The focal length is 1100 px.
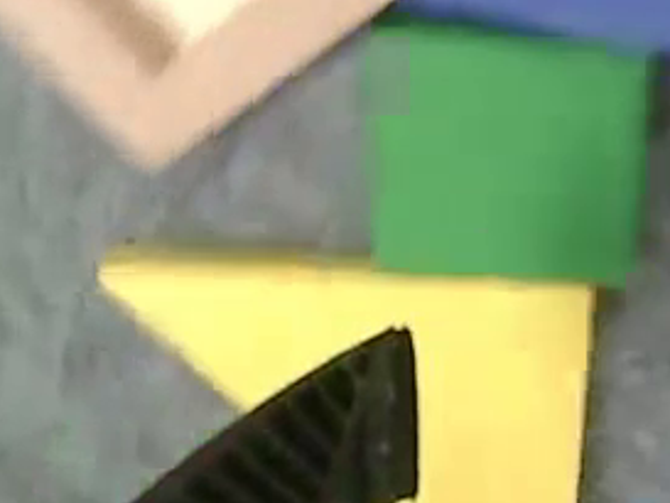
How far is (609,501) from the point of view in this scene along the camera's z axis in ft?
0.594

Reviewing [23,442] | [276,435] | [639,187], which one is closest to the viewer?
[276,435]

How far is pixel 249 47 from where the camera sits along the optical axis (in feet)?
0.469

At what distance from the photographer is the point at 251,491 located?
10.5 centimetres

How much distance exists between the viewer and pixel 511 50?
139mm

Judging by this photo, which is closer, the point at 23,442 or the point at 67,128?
the point at 67,128

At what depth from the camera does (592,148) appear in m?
0.144

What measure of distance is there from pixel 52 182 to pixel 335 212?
41 millimetres

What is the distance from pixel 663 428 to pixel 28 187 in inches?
4.07

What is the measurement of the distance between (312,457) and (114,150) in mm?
70

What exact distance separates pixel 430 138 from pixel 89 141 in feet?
0.166

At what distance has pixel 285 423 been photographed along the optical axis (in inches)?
4.50

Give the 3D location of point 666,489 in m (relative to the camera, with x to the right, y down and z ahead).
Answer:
(0.054, 0.039, 0.178)

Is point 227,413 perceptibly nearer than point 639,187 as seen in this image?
No

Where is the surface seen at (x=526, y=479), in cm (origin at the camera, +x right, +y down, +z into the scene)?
(3.0, 3.5, 17.1)

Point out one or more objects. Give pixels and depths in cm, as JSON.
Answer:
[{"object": "yellow triangle", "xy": [501, 428], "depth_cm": 16.7}, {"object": "green square", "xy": [511, 153], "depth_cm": 14.5}]

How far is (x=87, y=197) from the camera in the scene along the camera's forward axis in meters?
0.169

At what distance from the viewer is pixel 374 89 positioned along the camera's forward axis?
143 mm
